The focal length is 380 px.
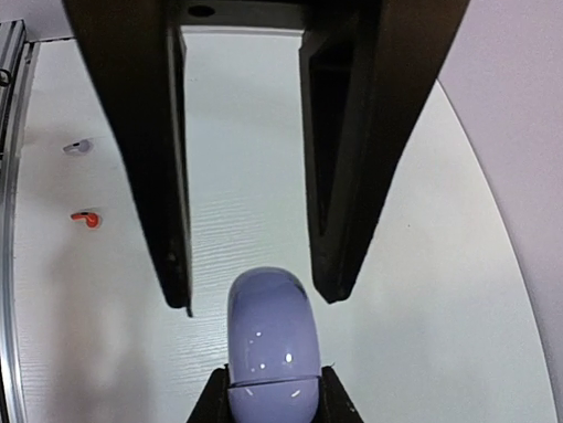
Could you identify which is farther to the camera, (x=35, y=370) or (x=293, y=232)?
(x=293, y=232)

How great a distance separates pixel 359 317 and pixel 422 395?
13.3 centimetres

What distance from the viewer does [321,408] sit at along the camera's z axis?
0.075 metres

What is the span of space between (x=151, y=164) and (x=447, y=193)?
1.832ft

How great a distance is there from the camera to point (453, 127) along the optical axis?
2.013ft

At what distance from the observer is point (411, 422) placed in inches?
15.24

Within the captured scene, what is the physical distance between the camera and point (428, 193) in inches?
20.93

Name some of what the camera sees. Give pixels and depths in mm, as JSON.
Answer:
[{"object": "lavender charging case", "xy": [267, 340], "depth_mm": 76}]

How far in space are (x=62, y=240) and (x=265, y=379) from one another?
37.3 cm

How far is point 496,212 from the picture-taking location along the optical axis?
0.561 m

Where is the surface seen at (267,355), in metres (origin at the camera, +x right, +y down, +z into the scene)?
(-0.003, 0.030, 0.074)

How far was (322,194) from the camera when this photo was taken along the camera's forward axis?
0.091m

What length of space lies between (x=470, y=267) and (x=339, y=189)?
509 millimetres

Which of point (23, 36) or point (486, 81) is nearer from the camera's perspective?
point (23, 36)

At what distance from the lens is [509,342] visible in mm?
468

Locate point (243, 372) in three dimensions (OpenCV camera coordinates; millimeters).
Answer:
(-8, 34, 74)

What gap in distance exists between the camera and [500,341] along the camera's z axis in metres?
0.465

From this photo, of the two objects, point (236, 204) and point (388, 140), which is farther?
point (236, 204)
